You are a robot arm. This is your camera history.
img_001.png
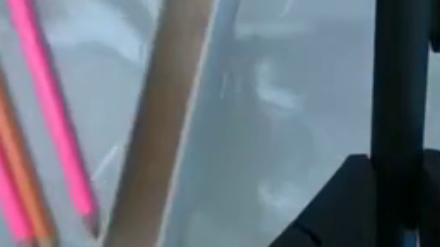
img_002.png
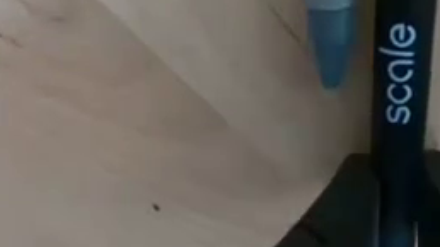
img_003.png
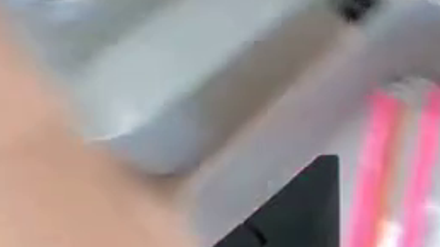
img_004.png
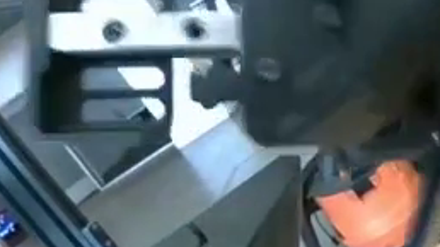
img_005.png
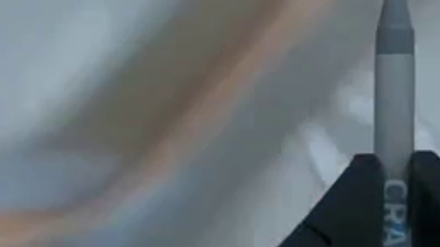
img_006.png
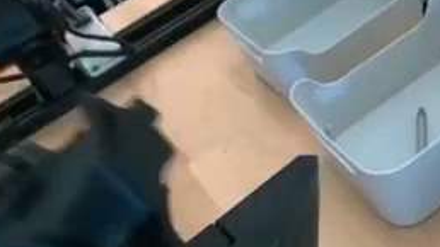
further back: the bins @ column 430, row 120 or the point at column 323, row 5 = point at column 323, row 5
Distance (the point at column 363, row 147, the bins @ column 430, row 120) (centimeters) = 6.5
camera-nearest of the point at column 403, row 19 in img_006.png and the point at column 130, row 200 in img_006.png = point at column 130, row 200 in img_006.png
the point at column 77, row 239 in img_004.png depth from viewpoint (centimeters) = 52.7
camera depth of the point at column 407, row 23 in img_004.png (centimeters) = 9.6
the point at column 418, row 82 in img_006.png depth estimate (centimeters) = 51.0
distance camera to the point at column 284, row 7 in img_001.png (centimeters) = 26.5
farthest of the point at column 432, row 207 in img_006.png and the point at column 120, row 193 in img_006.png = point at column 432, row 207 in img_006.png
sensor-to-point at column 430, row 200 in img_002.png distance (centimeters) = 8.2
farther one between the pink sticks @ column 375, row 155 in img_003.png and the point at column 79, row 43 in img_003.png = point at column 79, row 43 in img_003.png
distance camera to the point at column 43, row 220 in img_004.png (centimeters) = 52.6
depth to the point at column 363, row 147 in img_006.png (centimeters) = 48.7
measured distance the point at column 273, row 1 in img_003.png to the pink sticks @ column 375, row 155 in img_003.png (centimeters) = 15.4
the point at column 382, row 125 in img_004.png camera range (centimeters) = 11.7
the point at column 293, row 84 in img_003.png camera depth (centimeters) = 39.6
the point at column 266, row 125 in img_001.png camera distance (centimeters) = 26.8
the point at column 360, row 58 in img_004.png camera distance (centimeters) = 10.6
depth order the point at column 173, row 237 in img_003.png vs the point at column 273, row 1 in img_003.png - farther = point at column 273, row 1 in img_003.png
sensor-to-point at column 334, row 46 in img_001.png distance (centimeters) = 26.6
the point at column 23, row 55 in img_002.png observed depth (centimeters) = 8.6
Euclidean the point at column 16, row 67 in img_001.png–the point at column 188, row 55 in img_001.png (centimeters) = 7.4
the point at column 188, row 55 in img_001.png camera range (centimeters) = 26.7
